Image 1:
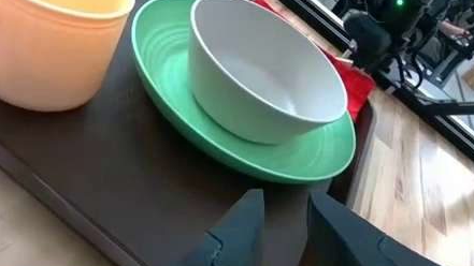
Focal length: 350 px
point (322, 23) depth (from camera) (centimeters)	69
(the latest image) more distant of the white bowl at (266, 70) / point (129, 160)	white bowl at (266, 70)
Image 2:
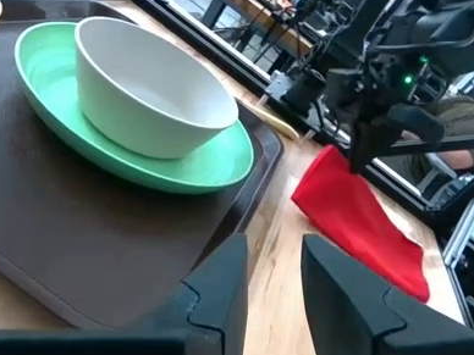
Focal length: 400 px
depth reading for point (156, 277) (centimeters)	30
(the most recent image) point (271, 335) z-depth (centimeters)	32
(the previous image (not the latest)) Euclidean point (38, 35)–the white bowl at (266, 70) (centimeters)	26
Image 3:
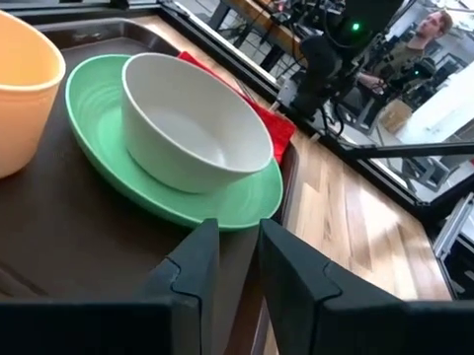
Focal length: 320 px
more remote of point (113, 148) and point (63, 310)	point (113, 148)
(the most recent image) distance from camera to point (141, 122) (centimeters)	26
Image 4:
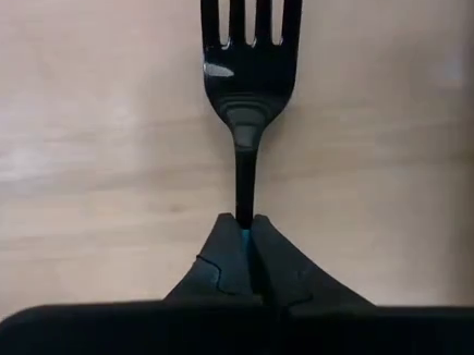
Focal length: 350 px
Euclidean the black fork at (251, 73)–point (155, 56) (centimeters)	3
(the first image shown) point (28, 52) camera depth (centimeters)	20
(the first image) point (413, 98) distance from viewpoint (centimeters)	67
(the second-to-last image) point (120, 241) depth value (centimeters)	25
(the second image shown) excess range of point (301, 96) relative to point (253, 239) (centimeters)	34
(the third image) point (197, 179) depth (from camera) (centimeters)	29
